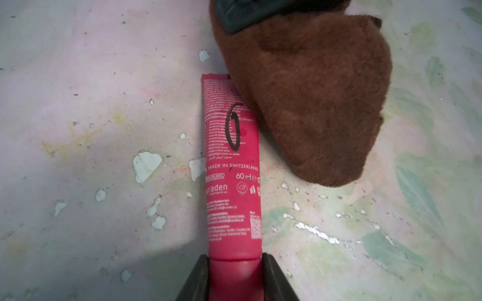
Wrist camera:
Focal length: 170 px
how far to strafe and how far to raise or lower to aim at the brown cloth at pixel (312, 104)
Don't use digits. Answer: right: four centimetres, up: seven centimetres
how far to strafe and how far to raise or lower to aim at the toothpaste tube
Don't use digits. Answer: left: zero centimetres, up: three centimetres
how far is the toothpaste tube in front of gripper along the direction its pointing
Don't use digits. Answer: two centimetres
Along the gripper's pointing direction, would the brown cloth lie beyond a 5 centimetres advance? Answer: no
